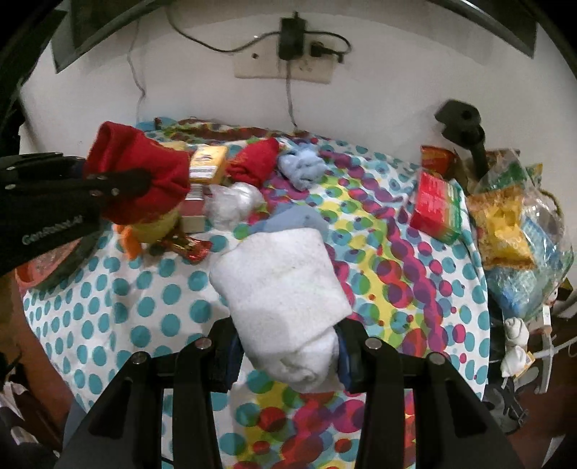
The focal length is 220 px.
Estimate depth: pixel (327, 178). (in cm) Its depth is about 31.5 centimetres.
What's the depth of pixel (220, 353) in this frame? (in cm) Looks like 7.2 centimetres.
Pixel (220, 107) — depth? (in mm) I'd estimate 373 millimetres.
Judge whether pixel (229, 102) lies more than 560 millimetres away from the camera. no
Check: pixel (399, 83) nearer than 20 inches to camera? yes
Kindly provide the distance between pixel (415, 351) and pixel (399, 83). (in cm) roughly 37.5 centimetres
